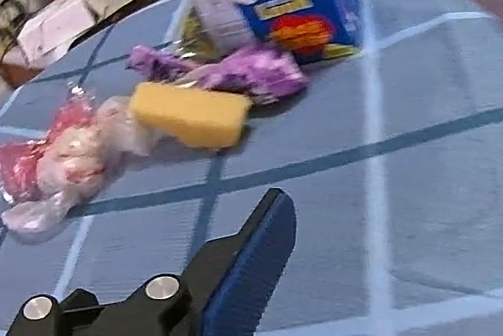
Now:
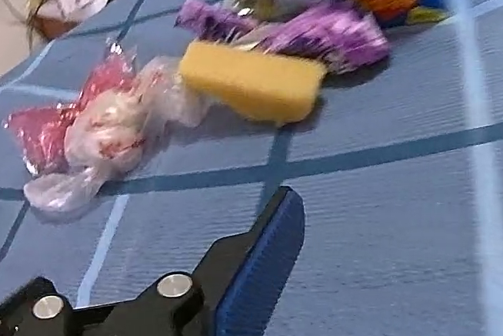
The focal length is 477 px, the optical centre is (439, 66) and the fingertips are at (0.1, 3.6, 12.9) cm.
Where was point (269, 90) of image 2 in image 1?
[204, 121]
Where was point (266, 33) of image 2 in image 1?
[203, 72]
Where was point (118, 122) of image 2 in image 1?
[81, 153]
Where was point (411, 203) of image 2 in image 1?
[317, 206]
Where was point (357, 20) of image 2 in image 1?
[276, 58]
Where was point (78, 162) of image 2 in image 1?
[49, 189]
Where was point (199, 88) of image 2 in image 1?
[148, 122]
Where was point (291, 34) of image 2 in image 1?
[223, 72]
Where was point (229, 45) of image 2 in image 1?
[172, 84]
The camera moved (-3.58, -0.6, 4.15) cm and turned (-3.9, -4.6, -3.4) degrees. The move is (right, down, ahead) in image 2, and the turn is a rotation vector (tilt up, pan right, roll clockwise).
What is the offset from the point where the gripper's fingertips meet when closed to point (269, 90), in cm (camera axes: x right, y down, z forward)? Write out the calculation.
In image 1: (204, 121)
Lens distortion: too large to triangulate
Depth by eye ≈ 24.3 cm
Right of the camera ≈ -9.1 cm
Down from the camera ≈ 1.3 cm
From the fingertips = (right, down, depth) - fingertips = (-9.1, 1.3, 24.3) - (0.1, 3.6, 12.9) = (-9.2, -2.3, 11.4) cm
Between the fingers? no
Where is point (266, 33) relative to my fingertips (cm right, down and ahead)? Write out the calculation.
In image 1: (203, 72)
Lens distortion: too large to triangulate
Depth by eye ≈ 27.8 cm
Right of the camera ≈ -10.6 cm
Down from the camera ≈ -2.0 cm
From the fingertips = (right, down, depth) - fingertips = (-10.6, -2.0, 27.8) - (0.1, 3.6, 12.9) = (-10.7, -5.6, 14.9) cm
Between the fingers? no
